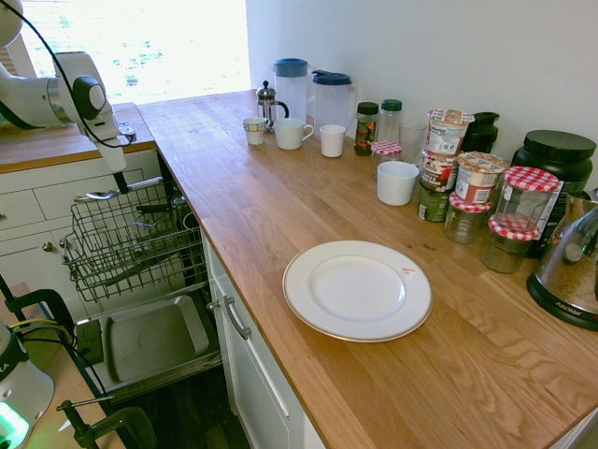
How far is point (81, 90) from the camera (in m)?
0.72
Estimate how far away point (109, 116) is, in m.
0.85
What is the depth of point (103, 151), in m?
0.82
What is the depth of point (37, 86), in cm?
70.8
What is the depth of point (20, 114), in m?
0.71
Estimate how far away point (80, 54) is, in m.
0.77
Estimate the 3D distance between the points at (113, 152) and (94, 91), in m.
0.14
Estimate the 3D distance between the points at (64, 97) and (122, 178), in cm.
27.3
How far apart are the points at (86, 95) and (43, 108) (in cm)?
8.4
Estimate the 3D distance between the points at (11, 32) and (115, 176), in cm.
42.7
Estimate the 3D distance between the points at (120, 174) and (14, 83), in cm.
29.4
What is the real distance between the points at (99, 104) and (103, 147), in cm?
9.8
